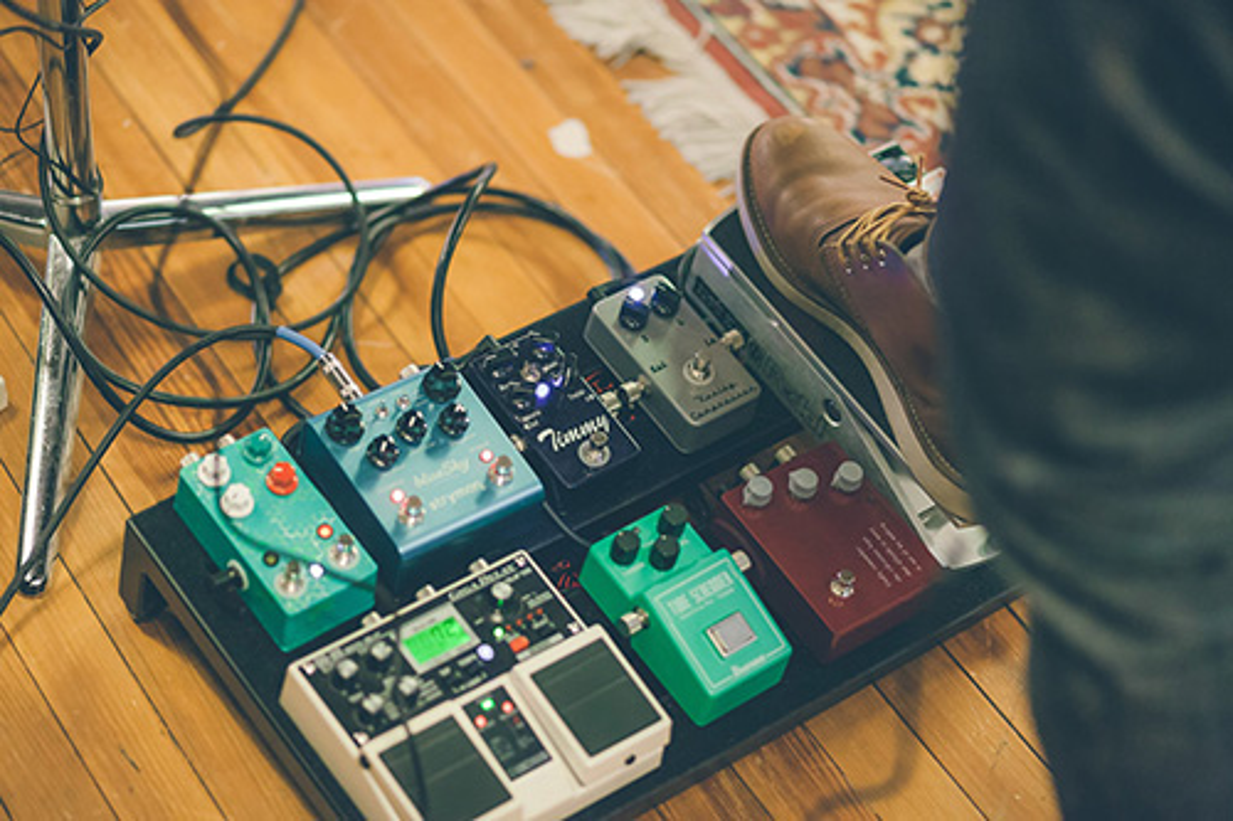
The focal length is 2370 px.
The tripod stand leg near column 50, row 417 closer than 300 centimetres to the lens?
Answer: yes
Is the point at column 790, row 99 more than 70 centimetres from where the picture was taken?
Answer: yes
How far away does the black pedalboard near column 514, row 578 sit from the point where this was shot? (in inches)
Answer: 53.6 inches
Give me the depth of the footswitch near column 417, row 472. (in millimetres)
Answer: 1382 millimetres
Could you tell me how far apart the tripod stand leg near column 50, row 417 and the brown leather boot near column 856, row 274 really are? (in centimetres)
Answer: 49.6 centimetres
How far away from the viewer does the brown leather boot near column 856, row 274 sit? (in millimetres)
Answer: 1420 millimetres
